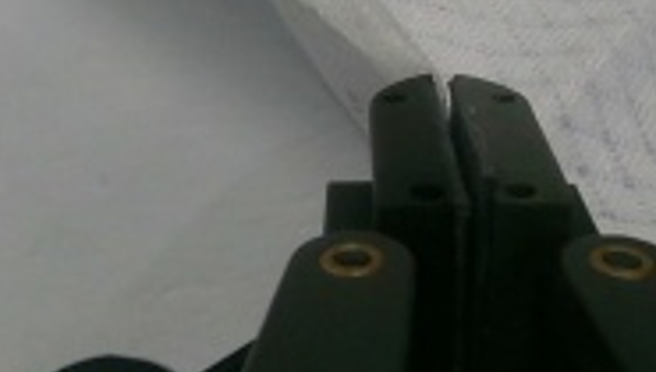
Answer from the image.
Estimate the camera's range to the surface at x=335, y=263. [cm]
7.8
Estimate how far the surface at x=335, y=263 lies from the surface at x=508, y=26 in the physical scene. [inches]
3.2
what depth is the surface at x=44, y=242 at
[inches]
4.6
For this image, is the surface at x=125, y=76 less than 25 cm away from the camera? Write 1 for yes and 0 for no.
1
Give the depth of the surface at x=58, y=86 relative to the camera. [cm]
12.8
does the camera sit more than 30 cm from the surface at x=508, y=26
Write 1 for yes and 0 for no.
0
